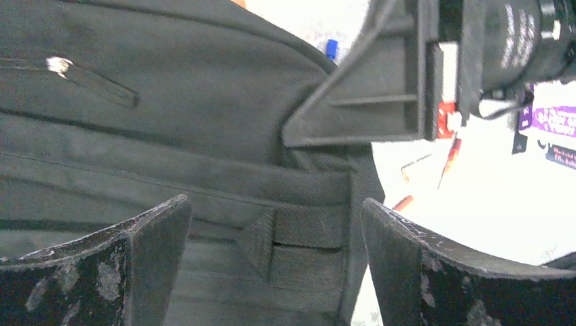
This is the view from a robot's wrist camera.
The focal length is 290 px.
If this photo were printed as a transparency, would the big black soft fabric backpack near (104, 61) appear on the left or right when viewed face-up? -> Left
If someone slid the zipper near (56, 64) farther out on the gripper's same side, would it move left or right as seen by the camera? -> Left
